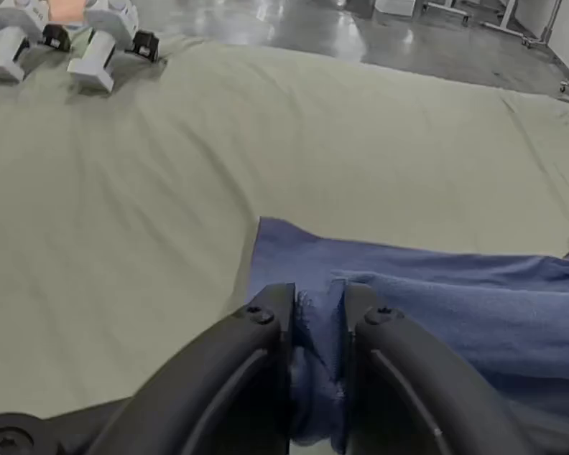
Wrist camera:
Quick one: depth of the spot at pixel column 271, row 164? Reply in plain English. The spot at pixel column 271, row 164 sits about 600 mm away.
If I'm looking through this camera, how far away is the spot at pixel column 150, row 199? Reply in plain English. I'd estimate 514 mm.
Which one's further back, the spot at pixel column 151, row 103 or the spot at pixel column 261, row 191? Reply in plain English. Probably the spot at pixel column 151, row 103.
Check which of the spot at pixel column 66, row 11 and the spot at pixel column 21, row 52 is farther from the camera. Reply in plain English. The spot at pixel column 66, row 11, it's more distant.
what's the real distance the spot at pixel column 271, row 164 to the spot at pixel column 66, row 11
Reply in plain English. 2830 mm
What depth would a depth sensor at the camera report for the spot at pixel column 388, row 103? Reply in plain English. Looks like 790 mm.
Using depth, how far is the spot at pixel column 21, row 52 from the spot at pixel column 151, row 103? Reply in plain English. Around 362 mm, point to point.
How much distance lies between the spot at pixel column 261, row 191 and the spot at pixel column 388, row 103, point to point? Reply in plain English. The distance is about 393 mm.
